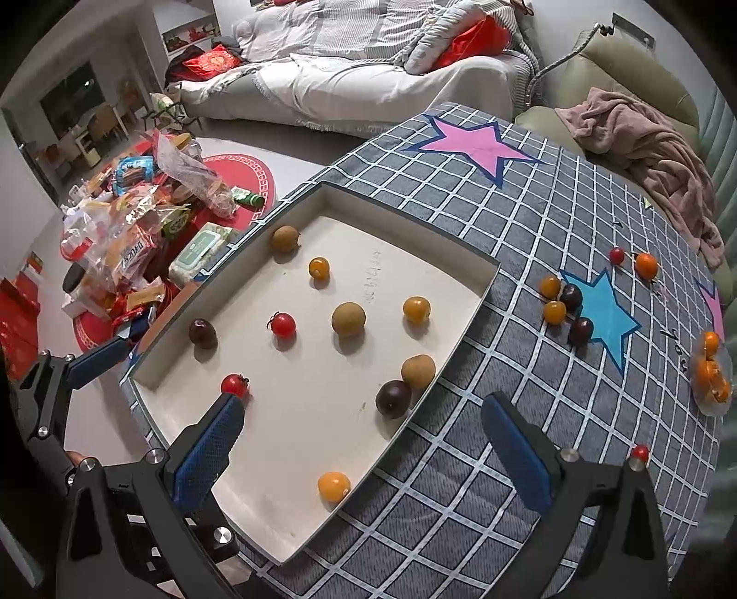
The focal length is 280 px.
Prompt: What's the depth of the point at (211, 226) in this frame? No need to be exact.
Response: Around 517 mm.

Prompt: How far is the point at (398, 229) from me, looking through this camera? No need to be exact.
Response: I'd say 268 mm.

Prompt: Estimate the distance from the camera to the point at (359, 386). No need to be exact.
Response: Its depth is about 211 mm.

